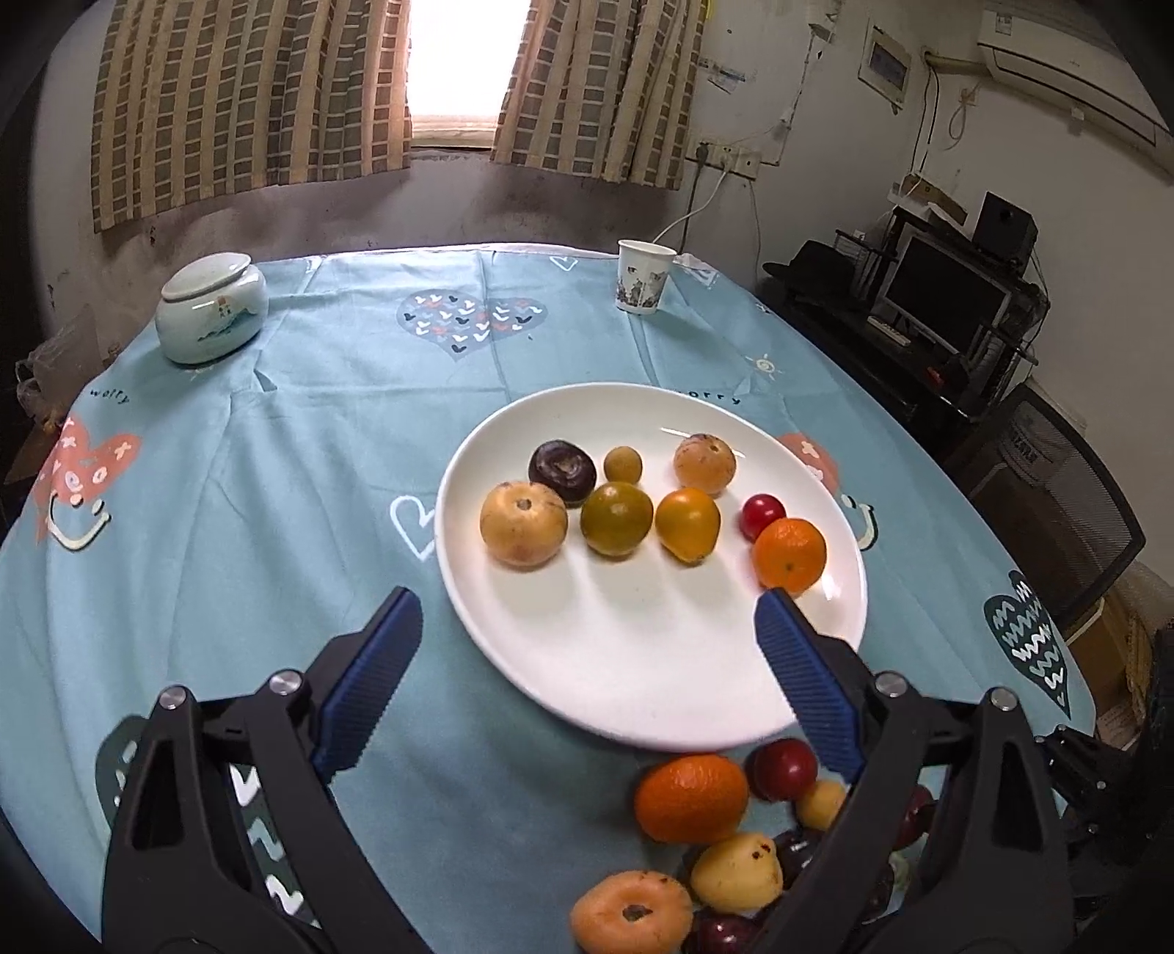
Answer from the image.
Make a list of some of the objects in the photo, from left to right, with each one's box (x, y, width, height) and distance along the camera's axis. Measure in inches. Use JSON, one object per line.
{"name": "white plate", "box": [435, 383, 432, 368], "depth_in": 8.3}
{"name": "yellow fruit", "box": [479, 481, 89, 87], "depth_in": 8.6}
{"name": "yellow fruit", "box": [580, 481, 74, 77], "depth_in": 9.2}
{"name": "yellow fruit", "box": [603, 446, 40, 38], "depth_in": 11.0}
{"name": "paper cup", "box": [616, 240, 61, 75], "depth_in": 19.3}
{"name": "orange fruit", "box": [634, 754, 115, 90], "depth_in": 5.1}
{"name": "orange fruit", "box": [655, 487, 66, 77], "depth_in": 9.5}
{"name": "orange fruit", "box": [674, 434, 63, 61], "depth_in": 11.0}
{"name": "red cherry tomato", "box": [739, 494, 48, 48], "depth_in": 10.5}
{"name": "red cherry tomato", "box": [751, 738, 67, 63], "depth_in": 6.0}
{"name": "orange fruit", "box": [752, 518, 76, 79], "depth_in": 9.1}
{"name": "yellow fruit", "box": [795, 779, 52, 52], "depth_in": 5.5}
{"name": "computer monitor", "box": [880, 235, 130, 122], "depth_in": 39.6}

